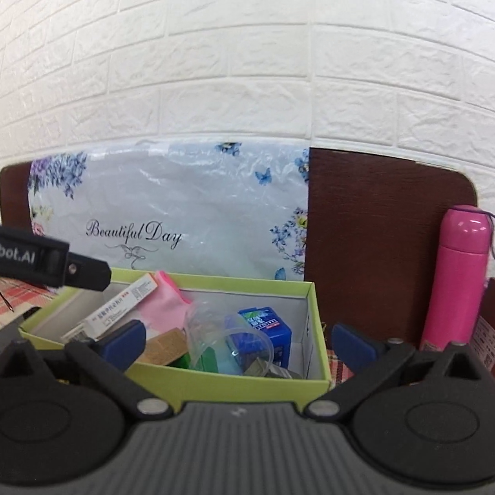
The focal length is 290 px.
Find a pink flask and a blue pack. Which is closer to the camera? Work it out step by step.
Pink flask: pixel (467, 226), depth ≈ 22.5 cm
Blue pack: pixel (264, 318), depth ≈ 28.5 cm
Compare the depths: 22.5 < 28.5
Answer: pink flask
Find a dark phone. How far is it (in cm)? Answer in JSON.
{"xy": [4, 336], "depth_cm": 31.2}
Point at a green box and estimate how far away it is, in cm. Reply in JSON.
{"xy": [177, 386], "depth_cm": 19.6}
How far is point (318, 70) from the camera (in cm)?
28.8
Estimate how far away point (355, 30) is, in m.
0.26
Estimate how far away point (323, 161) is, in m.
0.30
